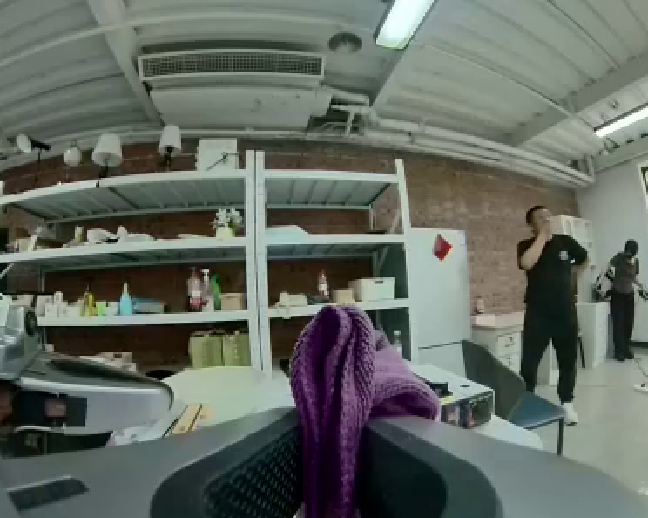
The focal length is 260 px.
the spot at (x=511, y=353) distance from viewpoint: 6.4 ft.
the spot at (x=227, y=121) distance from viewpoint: 6.8 ft.
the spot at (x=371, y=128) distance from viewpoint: 7.5 ft.
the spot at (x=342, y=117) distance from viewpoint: 7.6 ft.
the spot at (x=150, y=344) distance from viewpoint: 6.1 ft.
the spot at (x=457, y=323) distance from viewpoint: 5.9 ft.
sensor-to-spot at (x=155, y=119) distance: 6.4 ft.
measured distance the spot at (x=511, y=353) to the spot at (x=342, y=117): 8.6 ft.
